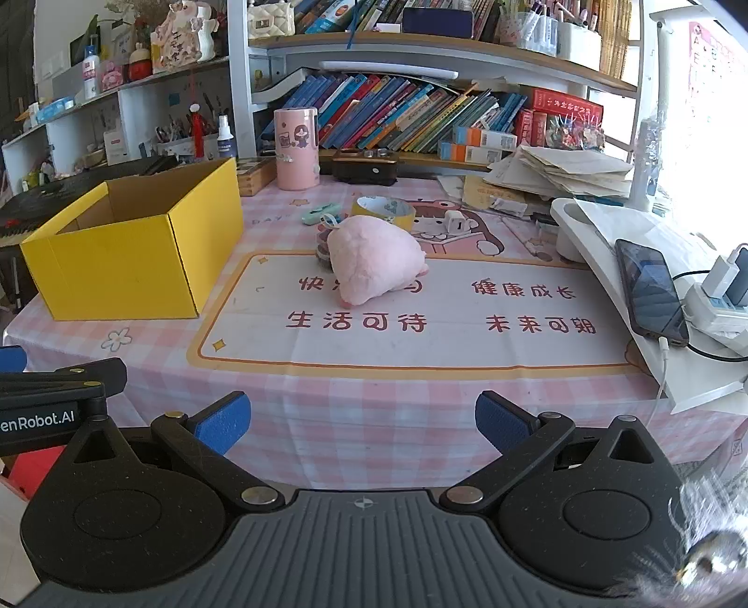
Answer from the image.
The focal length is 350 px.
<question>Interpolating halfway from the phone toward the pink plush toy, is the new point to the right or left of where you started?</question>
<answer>left</answer>
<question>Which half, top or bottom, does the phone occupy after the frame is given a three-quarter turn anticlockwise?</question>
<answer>bottom</answer>
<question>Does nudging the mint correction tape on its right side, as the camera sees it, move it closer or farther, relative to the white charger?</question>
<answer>farther</answer>
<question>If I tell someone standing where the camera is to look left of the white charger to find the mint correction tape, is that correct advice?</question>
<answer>yes</answer>
